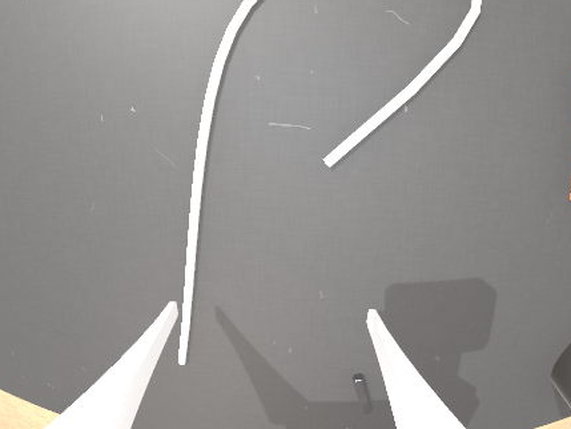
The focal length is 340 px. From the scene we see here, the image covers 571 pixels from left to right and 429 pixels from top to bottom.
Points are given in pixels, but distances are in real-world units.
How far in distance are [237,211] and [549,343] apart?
0.881 ft

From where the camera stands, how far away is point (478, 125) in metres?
0.162

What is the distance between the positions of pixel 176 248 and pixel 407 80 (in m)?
0.161

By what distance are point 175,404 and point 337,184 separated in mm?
219

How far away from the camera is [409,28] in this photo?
0.149 m

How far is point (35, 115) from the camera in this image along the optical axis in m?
0.172

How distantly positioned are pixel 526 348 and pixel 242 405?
232 millimetres

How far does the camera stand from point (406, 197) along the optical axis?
6.96 inches

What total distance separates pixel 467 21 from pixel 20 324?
0.403 m

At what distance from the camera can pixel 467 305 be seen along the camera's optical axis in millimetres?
196

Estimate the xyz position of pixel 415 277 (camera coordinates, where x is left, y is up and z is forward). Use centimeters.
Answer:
(-7.9, -3.8, 19.1)

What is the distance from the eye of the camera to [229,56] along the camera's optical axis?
0.159m

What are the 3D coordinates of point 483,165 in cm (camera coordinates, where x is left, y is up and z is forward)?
(-11.3, 2.8, 16.8)

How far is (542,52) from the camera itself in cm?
14.4

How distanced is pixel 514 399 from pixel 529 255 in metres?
0.155

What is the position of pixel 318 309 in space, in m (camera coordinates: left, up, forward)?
(-0.020, -0.059, 0.201)

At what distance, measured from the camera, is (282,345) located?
0.693ft

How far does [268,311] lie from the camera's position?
0.667 feet
